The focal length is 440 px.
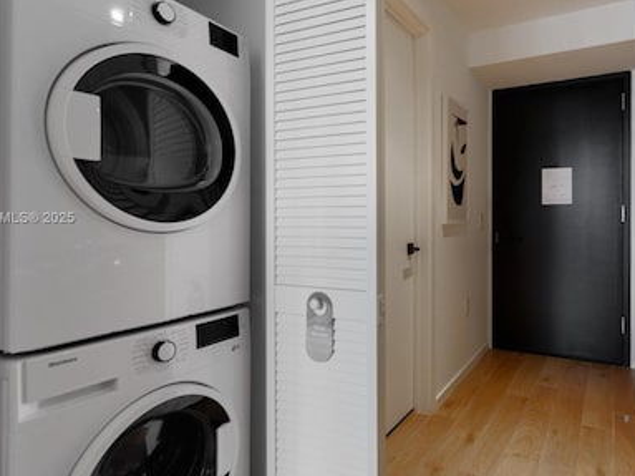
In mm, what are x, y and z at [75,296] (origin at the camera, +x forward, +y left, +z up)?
(1033, 488, -117)

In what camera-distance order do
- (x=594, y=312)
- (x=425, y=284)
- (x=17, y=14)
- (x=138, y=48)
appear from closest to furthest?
(x=17, y=14)
(x=138, y=48)
(x=425, y=284)
(x=594, y=312)

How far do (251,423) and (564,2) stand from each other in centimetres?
276

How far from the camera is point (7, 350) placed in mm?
966

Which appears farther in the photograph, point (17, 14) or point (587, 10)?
point (587, 10)

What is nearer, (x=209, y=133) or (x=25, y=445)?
(x=25, y=445)

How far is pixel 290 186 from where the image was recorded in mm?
1252

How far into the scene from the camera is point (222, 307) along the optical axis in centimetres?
134

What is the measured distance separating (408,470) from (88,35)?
191cm

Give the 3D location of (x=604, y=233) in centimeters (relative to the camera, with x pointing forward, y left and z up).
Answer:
(289, -208, 3)

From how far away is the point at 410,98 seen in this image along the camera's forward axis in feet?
7.69

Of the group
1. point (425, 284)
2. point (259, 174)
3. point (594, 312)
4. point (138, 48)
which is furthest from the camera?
point (594, 312)

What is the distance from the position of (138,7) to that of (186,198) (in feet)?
1.52

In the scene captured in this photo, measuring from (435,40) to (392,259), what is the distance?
126cm

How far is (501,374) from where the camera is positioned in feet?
9.53

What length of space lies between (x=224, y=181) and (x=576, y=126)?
2.79m

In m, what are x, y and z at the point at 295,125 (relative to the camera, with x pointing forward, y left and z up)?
(1.23, 0.05, 0.31)

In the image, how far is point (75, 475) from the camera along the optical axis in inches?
40.6

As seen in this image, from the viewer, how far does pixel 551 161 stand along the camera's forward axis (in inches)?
121

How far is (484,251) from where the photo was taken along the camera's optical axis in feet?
10.9

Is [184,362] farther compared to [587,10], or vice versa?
[587,10]

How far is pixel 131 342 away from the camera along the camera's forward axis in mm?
1123

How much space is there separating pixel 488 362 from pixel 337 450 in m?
2.31
